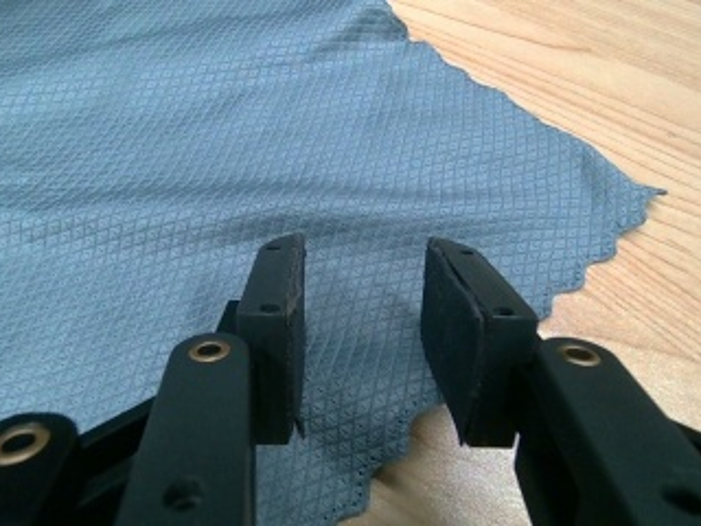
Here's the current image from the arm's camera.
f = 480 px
Query: From this vantage point, how far off is the point at (656,334)? Give it in cm. Answer in JSON.
Result: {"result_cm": 11.7}
Query: Tell me the distance between the point at (485,112) and the point at (412,226). Give it in cm. Answer in JSON.
Result: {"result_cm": 5.2}
Query: please estimate depth for the point at (548,31)
Give it in cm. Answer in JSON.
Result: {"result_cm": 17.7}
